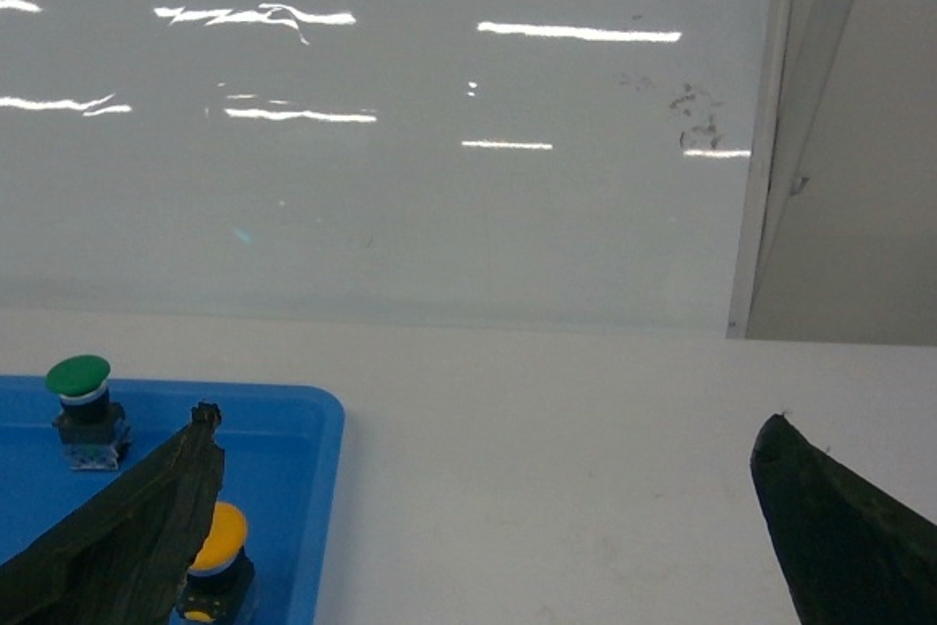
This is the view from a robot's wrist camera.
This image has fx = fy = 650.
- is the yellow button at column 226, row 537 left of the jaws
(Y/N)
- Y.
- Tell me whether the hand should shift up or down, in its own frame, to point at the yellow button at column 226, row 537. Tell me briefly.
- Go down.
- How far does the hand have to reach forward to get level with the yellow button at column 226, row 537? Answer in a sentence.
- In the gripper's forward direction, the gap from the tips to the yellow button at column 226, row 537 measures 14.0 centimetres.
